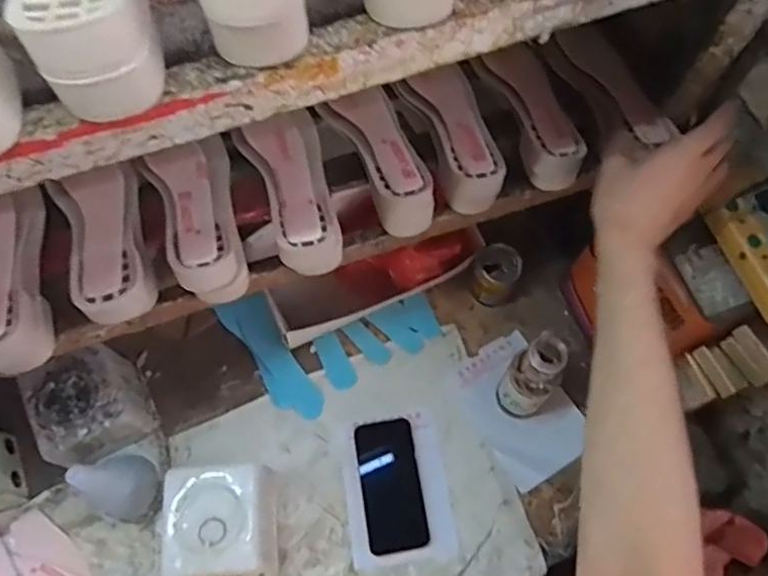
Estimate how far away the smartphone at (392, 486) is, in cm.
76.7
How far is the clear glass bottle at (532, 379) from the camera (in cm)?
73.7
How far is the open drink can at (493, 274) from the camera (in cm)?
84.6
